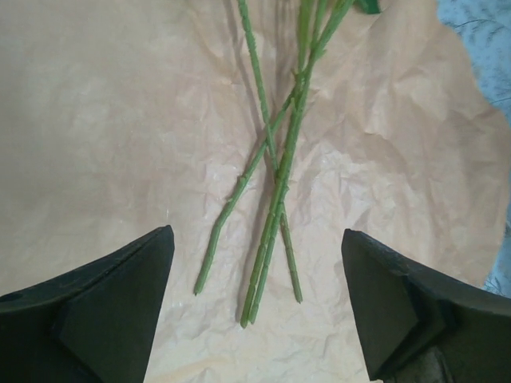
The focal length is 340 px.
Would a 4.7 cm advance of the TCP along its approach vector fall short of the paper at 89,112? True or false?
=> True.
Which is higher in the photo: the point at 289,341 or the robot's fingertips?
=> The robot's fingertips.
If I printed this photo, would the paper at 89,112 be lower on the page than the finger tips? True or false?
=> False.
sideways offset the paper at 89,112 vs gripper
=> 105 mm left.
